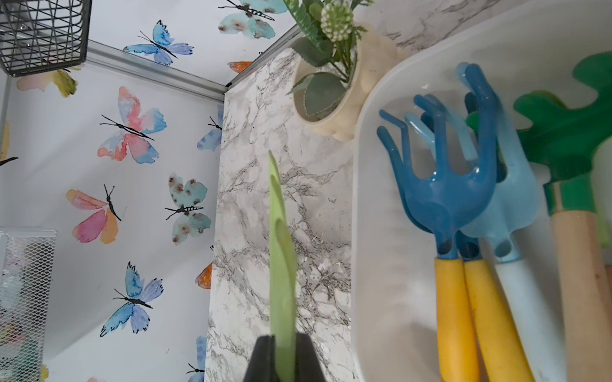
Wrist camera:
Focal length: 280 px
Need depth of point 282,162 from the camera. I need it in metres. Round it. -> The camera sees point 282,162 at a depth of 0.43 m.
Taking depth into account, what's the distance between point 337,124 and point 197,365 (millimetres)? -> The distance of point 337,124 from point 197,365 is about 653 mm.
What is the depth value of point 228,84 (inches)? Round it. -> The camera is separated from point 228,84 by 26 in.
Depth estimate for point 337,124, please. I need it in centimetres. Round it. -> The camera is separated from point 337,124 by 25 cm.
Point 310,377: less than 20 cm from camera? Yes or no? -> yes
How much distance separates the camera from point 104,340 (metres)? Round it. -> Seen from the camera, point 104,340 lies at a depth of 0.52 m.
